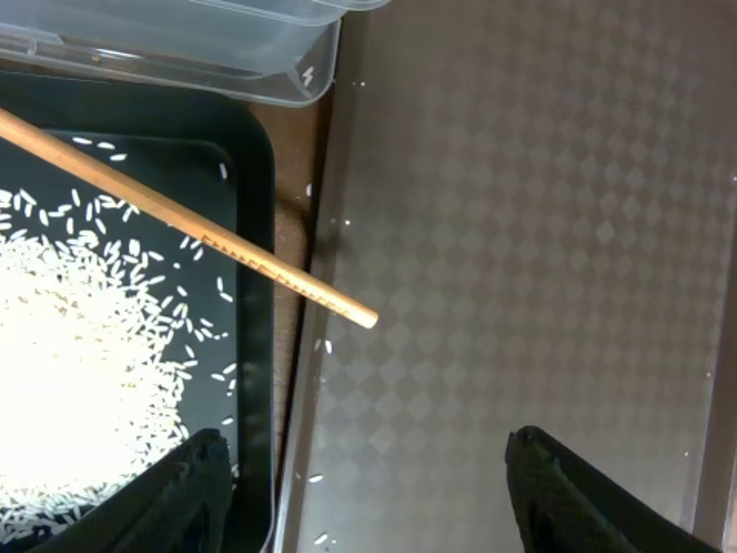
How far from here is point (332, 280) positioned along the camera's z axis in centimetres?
23.9

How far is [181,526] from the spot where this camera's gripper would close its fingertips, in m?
0.033

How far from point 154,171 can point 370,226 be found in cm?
10.0

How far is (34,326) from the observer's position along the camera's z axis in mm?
196

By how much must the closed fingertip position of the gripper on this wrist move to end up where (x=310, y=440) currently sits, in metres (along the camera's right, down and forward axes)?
(-0.026, 0.045, 0.144)

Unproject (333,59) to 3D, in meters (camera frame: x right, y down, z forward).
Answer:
(-0.017, -0.103, 0.236)

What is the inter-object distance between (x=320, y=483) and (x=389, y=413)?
0.047 metres

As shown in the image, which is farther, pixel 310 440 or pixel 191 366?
pixel 310 440

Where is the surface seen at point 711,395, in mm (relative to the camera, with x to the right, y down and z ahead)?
(230, 80, 332)

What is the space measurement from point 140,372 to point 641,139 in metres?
0.305

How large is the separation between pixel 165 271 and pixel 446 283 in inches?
5.36

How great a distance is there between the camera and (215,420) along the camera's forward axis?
22.4 cm

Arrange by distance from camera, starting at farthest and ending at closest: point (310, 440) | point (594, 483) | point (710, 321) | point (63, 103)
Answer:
point (710, 321)
point (310, 440)
point (63, 103)
point (594, 483)

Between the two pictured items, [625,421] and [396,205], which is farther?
[625,421]

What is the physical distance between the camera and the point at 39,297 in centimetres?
19.6

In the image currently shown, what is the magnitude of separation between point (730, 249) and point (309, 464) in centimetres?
30.7

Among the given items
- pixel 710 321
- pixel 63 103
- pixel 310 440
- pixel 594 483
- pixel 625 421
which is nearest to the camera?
pixel 594 483

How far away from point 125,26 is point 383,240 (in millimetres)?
142

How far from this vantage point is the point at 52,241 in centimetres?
19.8

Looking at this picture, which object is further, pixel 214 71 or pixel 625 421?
pixel 625 421

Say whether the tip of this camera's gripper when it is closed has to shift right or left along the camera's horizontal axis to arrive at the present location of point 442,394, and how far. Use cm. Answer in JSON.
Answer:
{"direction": "right", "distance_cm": 4.1}

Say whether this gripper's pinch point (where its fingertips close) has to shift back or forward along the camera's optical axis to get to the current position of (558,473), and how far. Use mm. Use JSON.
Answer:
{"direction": "back", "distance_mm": 24}

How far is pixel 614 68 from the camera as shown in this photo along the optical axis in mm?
294

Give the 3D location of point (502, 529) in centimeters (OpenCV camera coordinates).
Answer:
(7.6, 14.3, 28.1)

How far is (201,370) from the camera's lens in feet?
0.723

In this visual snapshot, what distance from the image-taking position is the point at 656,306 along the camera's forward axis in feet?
1.026

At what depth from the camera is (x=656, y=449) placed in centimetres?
31.8
